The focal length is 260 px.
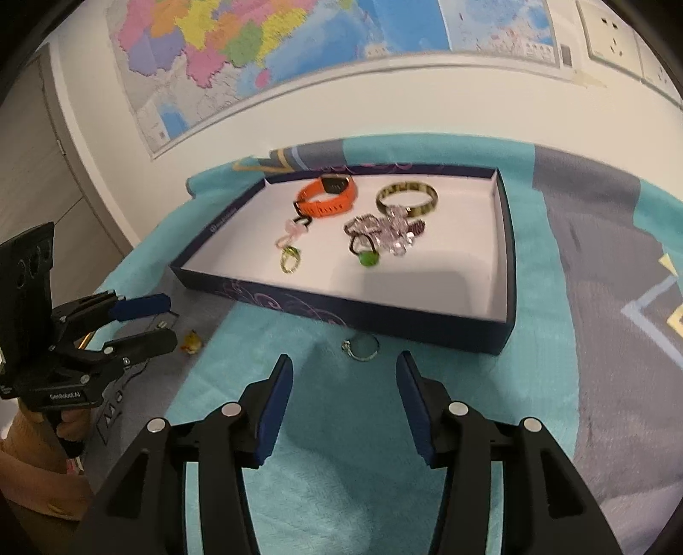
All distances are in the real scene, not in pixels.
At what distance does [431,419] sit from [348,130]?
369mm

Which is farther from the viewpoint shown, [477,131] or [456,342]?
[477,131]

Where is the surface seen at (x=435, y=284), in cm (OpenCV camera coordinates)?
(6.3, -0.8, 16.9)

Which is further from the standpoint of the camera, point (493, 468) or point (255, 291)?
point (255, 291)

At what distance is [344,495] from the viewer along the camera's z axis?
9.8 cm

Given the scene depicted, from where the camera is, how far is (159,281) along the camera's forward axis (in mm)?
279

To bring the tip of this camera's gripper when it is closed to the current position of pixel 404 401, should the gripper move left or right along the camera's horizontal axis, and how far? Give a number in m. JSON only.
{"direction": "right", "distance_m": 0.025}

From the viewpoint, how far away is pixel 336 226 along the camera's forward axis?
243 millimetres

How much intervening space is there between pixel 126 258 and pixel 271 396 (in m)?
0.525

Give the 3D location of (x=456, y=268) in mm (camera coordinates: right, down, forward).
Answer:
(81, -19, 174)

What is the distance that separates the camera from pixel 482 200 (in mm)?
220

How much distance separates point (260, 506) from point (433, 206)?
10.27 inches

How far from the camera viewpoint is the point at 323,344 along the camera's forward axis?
16.2 centimetres

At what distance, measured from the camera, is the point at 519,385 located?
0.361 feet

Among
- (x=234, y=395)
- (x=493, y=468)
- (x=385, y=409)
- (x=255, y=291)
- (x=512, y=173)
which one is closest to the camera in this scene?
(x=493, y=468)

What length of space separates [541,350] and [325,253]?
0.178 metres

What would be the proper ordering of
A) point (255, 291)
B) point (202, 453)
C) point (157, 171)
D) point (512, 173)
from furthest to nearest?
point (157, 171)
point (512, 173)
point (255, 291)
point (202, 453)

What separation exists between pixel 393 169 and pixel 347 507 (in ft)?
0.945

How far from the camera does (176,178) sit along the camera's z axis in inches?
22.28

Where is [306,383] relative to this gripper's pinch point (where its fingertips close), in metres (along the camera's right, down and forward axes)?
(-0.022, 0.015, 0.018)

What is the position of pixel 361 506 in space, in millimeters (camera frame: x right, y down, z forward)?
(9, 98, 93)

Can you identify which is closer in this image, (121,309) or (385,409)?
(385,409)

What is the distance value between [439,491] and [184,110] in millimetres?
683

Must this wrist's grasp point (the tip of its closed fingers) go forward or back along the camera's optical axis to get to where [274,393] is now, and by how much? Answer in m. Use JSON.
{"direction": "back", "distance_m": 0.040}

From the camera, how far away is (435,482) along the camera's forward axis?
9.3cm

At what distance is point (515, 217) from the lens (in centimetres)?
19.3

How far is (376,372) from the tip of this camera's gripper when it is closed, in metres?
0.022
